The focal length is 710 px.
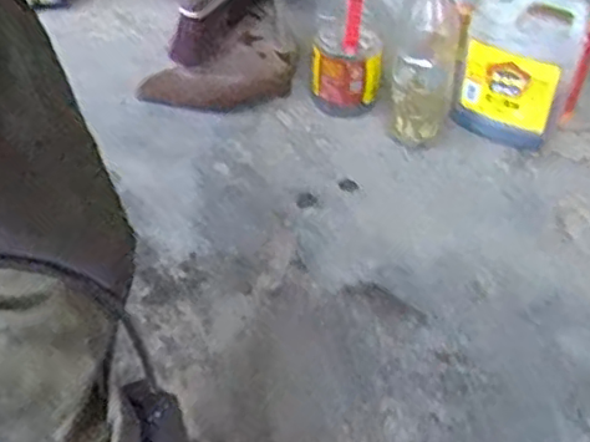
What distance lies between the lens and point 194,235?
0.930m

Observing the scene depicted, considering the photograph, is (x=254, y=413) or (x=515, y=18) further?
(x=515, y=18)

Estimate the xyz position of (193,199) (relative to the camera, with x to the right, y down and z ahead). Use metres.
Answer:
(-0.137, -0.029, 0.976)

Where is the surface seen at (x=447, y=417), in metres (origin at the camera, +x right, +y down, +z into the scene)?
(0.166, 0.214, 0.759)

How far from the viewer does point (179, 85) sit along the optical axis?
45.00 inches

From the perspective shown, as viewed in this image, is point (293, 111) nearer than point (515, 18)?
No

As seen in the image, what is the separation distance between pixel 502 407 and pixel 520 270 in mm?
204

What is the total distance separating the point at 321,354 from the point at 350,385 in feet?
0.172

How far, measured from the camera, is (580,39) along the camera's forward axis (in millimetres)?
924

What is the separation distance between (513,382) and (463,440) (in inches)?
3.84

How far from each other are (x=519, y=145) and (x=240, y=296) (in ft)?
1.578

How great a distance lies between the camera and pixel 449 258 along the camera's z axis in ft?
2.972

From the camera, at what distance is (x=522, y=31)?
3.109ft

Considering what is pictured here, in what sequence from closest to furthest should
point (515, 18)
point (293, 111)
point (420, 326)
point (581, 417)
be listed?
point (581, 417) < point (420, 326) < point (515, 18) < point (293, 111)

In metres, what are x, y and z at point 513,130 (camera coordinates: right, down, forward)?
(0.320, -0.133, 1.015)

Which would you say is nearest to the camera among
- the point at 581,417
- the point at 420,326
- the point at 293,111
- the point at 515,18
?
the point at 581,417

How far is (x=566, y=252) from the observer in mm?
924

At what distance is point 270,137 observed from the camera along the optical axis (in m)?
1.080

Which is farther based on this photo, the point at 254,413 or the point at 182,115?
the point at 182,115

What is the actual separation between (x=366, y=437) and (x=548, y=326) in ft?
0.904

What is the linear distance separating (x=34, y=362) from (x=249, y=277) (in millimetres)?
607

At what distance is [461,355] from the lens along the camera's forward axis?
2.658 ft

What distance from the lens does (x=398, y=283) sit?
87.8 centimetres
